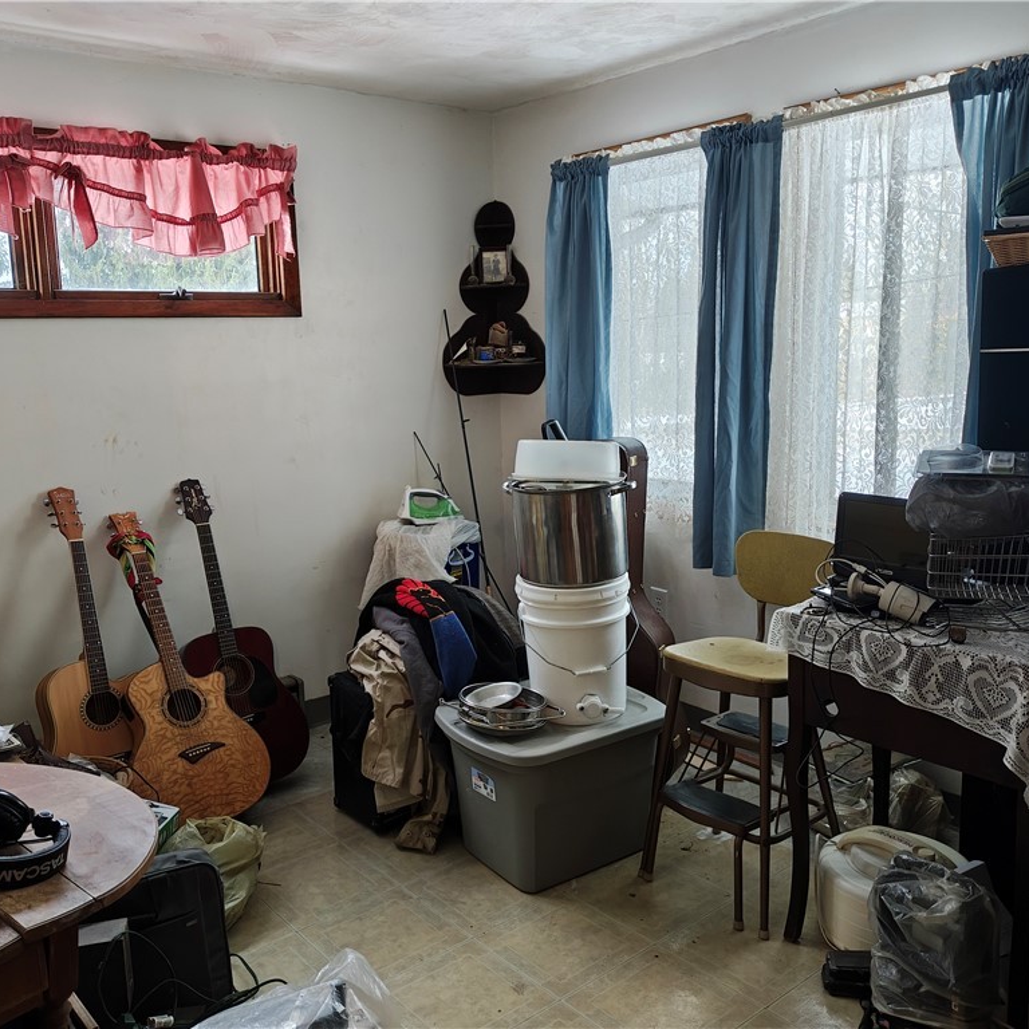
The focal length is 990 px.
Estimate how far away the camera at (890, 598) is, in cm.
213.0
